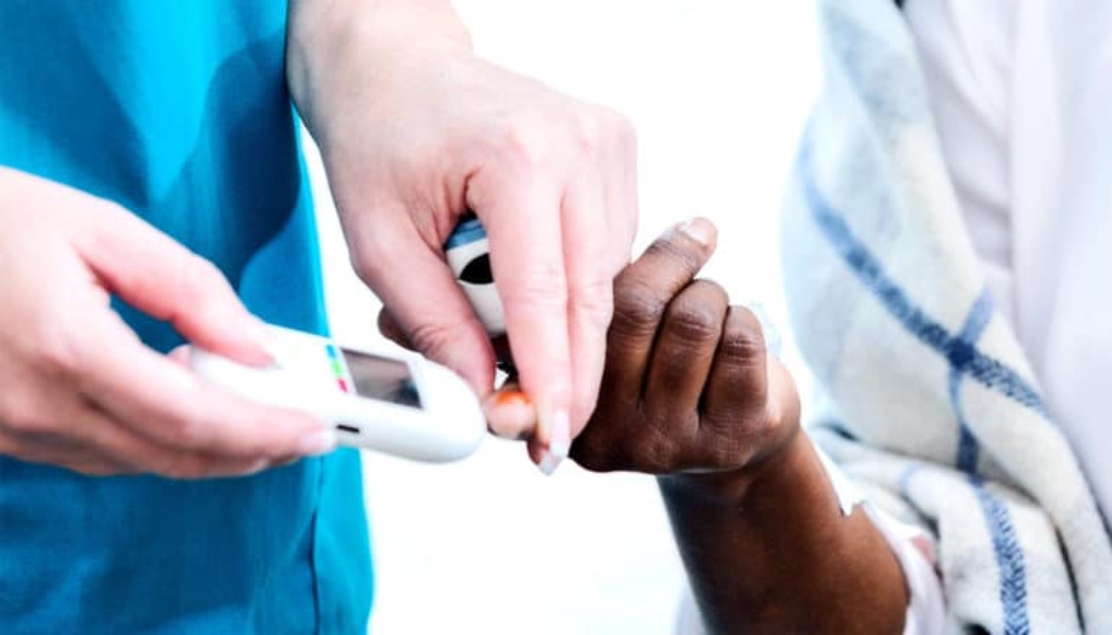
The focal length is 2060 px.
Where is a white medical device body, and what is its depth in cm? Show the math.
Location: (361, 393)
Opposite edges: (194, 349), (485, 427)
Apparent span = √((485 − 194)² + (427 − 349)²) = 301 px
Real span ≈ 9.1 cm
Distance = focal length × real span ÷ apparent span = 2060 × 9.1 ÷ 301 = 62.3 cm
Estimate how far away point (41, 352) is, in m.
0.53
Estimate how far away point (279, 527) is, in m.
0.77
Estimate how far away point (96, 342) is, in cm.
53.2
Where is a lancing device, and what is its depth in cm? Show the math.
Location: (478, 279)
Opposite edges: (459, 220), (510, 378)
Apparent span = √((510 − 459)² + (378 − 220)²) = 166 px
Real span ≈ 5.6 cm
Distance = focal length × real span ÷ apparent span = 2060 × 5.6 ÷ 166 = 69.5 cm
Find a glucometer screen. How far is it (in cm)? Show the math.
Location: (381, 378)
Opposite edges: (341, 349), (419, 399)
Apparent span = √((419 − 341)² + (399 − 349)²) = 93 px
Real span ≈ 2.8 cm
Distance = focal length × real span ÷ apparent span = 2060 × 2.8 ÷ 93 = 62.0 cm
